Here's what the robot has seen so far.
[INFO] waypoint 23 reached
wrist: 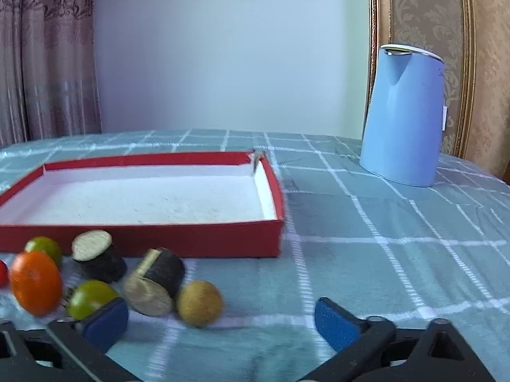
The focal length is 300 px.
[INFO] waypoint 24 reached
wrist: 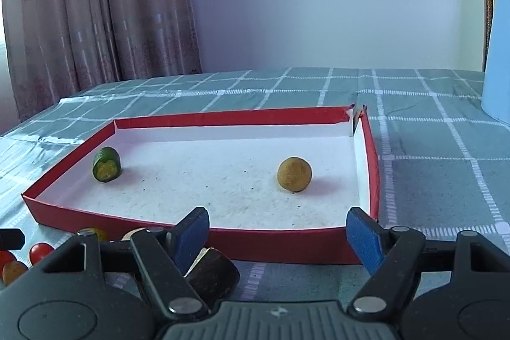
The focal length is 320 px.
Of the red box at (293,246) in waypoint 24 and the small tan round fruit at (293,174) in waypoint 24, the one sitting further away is the small tan round fruit.
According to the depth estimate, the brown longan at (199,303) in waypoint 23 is 17.1 centimeters from the camera.
